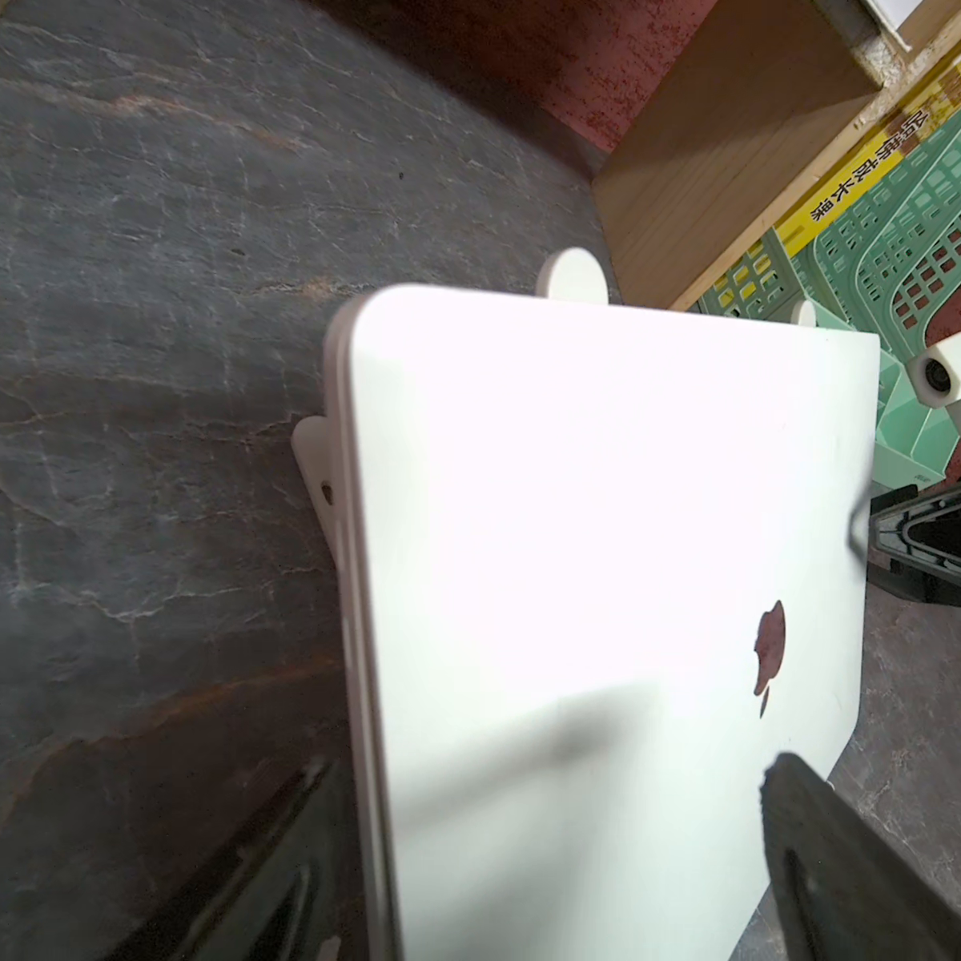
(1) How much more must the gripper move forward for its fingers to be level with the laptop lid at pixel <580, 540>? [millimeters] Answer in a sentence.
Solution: In the pointing direction, the distance still to close between the jaws and the laptop lid at pixel <580, 540> is 25 millimetres.
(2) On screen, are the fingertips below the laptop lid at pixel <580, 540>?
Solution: Yes.
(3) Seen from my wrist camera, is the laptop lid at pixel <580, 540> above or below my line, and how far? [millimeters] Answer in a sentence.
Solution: The vertical component of the laptop lid at pixel <580, 540>'s offset from the gripper axis, in the wrist image, is 31 millimetres up.
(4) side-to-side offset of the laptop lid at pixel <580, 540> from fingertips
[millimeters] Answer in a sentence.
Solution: Measured left/right from the fingertips, the laptop lid at pixel <580, 540> sits 5 millimetres to the right.
